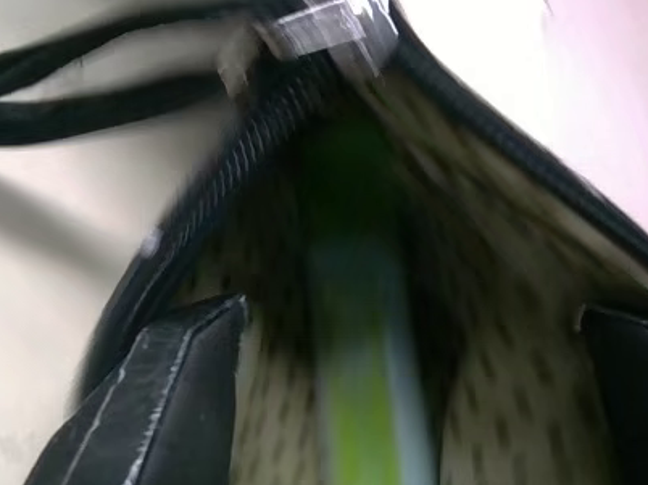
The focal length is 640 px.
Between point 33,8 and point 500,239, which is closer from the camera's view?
point 500,239

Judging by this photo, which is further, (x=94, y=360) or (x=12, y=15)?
(x=12, y=15)

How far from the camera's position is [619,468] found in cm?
8.8

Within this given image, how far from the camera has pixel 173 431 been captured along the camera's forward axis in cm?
6.6

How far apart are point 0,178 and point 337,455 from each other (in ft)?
0.294

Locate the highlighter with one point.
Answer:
(369, 411)

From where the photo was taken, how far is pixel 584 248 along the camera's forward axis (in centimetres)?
8.7

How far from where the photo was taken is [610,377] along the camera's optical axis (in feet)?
0.291

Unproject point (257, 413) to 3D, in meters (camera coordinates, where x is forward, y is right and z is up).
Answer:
(0.127, -0.013, -0.034)

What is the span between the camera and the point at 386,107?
0.092 meters

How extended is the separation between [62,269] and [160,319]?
0.067m

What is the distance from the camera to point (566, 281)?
9.5 cm

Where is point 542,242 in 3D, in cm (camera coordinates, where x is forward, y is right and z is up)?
(9.2, 3.2, 0.0)

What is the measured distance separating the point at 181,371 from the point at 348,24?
0.050m

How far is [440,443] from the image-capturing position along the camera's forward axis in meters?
0.125

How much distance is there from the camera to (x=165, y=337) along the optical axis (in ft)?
0.253

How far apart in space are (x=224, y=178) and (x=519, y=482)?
0.073m
